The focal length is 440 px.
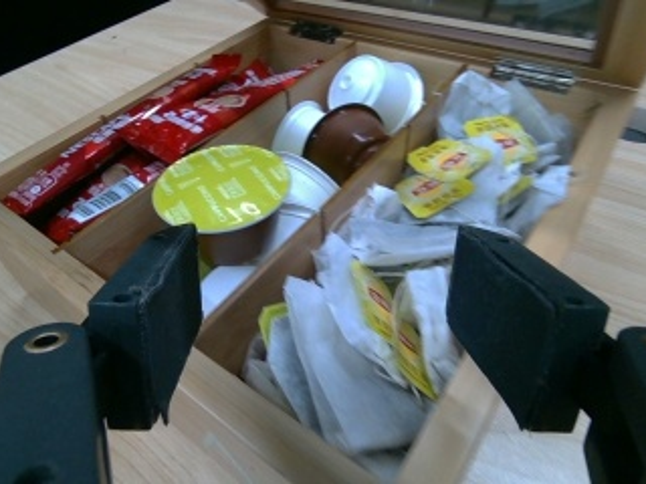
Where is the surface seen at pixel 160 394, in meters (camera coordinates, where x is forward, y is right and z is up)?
(0.071, -0.027, -0.025)

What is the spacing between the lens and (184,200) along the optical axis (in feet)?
0.521

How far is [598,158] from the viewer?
18.1cm

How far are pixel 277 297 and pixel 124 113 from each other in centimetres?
13.9

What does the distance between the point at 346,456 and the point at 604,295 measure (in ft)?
0.591

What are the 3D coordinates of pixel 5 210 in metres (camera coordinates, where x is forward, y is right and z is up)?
(0.172, -0.132, 0.013)

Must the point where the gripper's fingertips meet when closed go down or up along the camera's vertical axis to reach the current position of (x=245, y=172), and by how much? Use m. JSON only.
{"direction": "up", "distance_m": 0.034}

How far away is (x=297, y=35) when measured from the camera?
287 millimetres

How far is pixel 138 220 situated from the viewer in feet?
0.591

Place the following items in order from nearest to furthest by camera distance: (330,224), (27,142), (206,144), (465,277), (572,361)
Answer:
(572,361)
(465,277)
(330,224)
(206,144)
(27,142)

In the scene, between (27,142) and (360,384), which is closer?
(360,384)

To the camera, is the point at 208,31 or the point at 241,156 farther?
the point at 208,31

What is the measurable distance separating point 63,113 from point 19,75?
0.124 metres

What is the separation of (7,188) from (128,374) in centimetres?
17.7

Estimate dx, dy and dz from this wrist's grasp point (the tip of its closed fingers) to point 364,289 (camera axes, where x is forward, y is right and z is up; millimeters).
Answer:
(31, 13, -9)

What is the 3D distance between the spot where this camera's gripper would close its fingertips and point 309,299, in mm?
23

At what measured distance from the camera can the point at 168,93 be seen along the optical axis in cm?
22.6

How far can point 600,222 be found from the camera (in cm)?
26.1

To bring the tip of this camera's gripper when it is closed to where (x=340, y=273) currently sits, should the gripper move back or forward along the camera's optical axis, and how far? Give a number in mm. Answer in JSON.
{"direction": "forward", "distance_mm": 34}

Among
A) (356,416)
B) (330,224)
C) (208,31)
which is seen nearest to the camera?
(356,416)

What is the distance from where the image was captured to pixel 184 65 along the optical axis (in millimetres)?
258

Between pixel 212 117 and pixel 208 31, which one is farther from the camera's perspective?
pixel 208 31

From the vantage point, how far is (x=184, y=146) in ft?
0.619

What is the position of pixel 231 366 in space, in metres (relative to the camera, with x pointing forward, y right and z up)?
(0.144, -0.031, -0.041)

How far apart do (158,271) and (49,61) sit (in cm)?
50.7

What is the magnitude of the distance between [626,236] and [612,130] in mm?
85

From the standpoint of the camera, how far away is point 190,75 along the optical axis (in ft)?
0.793
